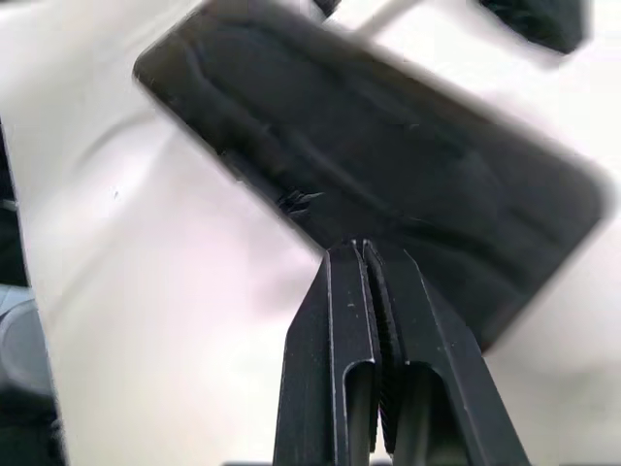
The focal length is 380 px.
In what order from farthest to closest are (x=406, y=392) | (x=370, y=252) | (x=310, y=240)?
(x=310, y=240) → (x=370, y=252) → (x=406, y=392)

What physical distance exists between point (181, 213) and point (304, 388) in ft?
0.432

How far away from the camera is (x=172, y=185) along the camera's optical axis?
0.179m

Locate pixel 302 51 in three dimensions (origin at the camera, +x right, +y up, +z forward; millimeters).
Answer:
(-2, 69, 145)

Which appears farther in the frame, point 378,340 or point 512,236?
point 512,236

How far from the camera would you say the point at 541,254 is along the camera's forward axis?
0.102 metres

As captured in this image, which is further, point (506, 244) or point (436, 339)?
point (506, 244)

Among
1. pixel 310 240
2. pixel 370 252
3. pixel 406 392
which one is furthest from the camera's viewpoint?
pixel 310 240

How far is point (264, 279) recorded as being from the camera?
14.7 cm

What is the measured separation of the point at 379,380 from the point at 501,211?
0.230 ft

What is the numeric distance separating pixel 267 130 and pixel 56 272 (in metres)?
0.126

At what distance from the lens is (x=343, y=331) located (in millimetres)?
63

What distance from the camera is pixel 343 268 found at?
0.256ft

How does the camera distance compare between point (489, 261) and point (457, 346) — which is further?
point (489, 261)

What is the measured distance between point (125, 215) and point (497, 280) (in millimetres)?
161

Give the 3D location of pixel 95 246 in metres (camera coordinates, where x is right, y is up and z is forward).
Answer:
(-0.100, -0.006, 0.180)

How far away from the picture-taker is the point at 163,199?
179mm

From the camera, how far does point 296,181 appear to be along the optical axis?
12.4 centimetres

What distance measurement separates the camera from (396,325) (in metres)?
0.064

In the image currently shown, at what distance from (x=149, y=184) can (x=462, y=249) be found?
14.5 cm

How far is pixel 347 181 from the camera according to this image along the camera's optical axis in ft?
0.392

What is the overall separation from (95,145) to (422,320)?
0.672 ft

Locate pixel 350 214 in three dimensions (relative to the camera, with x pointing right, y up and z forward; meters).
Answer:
(0.013, 0.006, 0.116)
